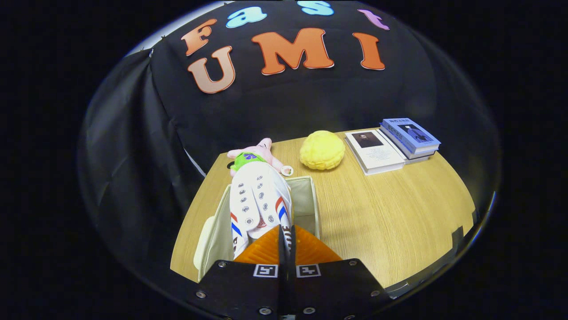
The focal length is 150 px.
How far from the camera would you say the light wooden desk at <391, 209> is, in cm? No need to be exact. About 32cm from the camera.
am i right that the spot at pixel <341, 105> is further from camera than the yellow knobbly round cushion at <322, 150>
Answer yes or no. Yes.
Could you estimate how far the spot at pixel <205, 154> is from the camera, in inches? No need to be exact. The spot at pixel <205, 154> sits about 38in away.
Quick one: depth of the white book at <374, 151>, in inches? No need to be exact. Roughly 19in.
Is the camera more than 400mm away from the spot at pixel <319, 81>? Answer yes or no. Yes.
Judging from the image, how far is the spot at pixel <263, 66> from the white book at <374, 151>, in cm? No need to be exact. About 71cm, straight-line.
